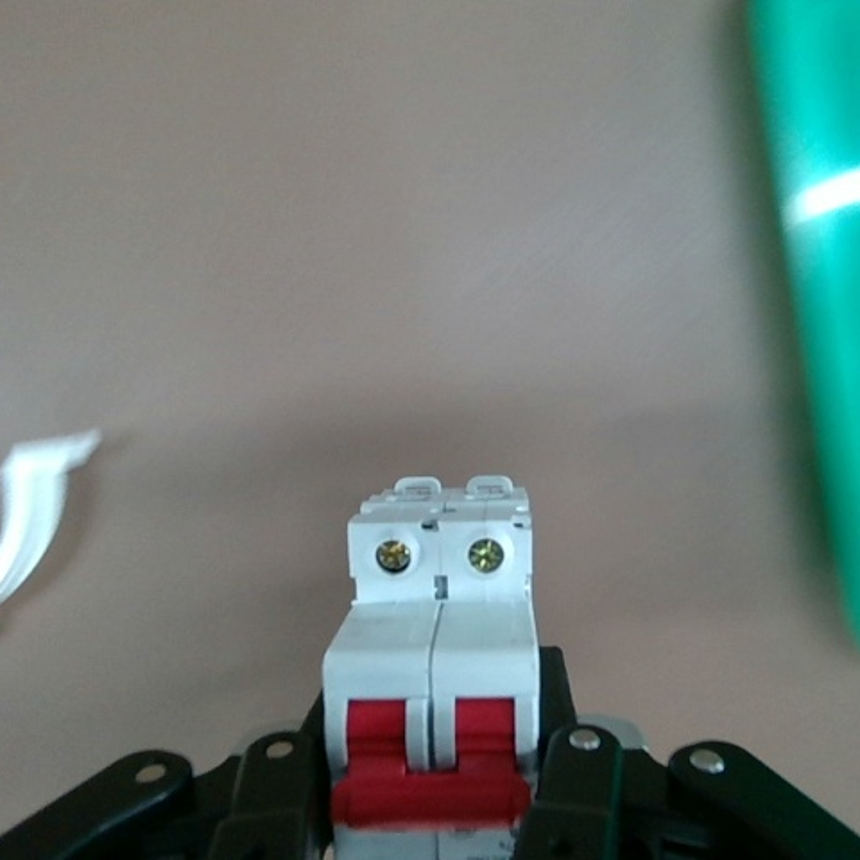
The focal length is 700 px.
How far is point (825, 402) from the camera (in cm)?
23.5
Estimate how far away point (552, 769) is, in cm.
10.7
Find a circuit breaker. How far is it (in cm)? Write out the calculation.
Location: (439, 672)
Edges: (321, 668), (540, 668)
Size in pixels = 540 - 321 = 219 px
Real size ≈ 3.7 cm
Distance = focal length * real size / size in pixels = 700 * 3.7 / 219 = 11.8 cm
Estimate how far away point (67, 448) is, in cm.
25.3
